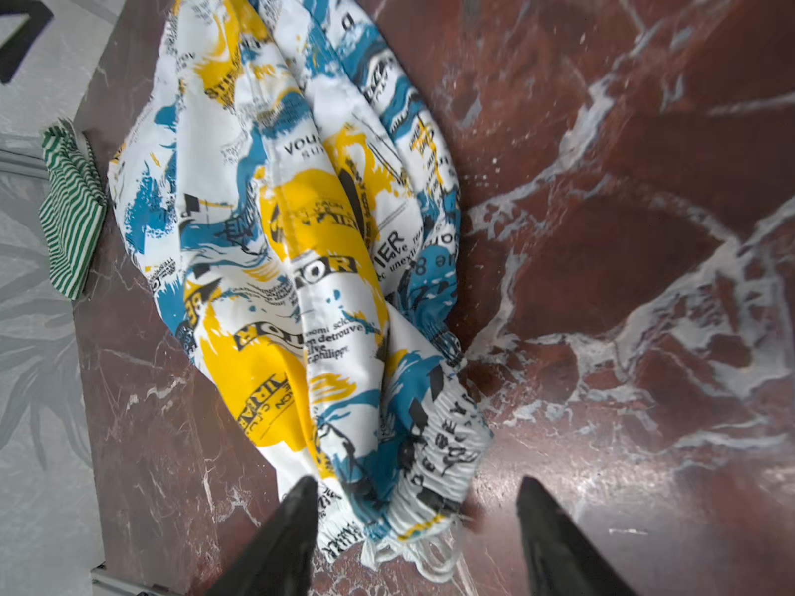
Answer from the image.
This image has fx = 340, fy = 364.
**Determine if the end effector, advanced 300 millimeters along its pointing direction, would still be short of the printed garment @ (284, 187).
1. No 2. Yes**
1

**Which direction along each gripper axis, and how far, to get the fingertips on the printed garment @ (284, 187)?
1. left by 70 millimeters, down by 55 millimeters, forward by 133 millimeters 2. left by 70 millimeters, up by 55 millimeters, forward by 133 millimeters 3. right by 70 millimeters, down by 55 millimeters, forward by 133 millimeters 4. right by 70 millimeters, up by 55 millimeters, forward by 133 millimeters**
2

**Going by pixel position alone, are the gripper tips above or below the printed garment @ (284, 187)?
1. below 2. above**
1

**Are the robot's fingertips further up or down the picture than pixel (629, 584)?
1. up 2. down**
1

